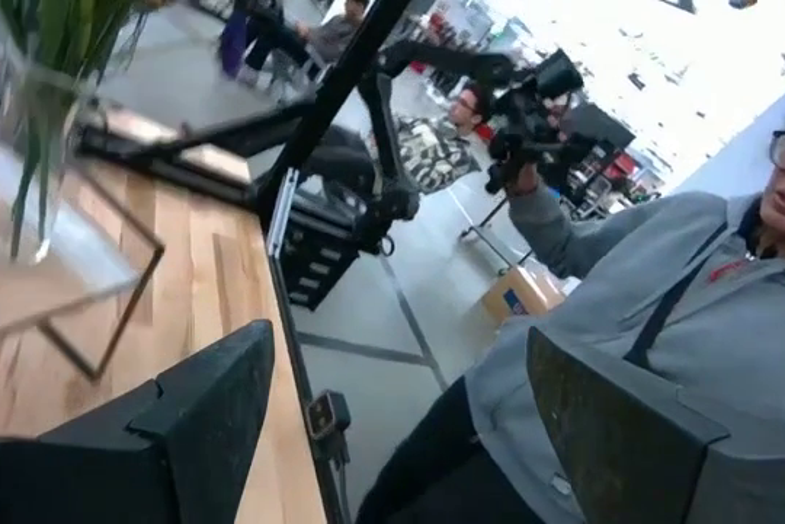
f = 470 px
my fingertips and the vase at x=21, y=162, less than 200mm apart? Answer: nope
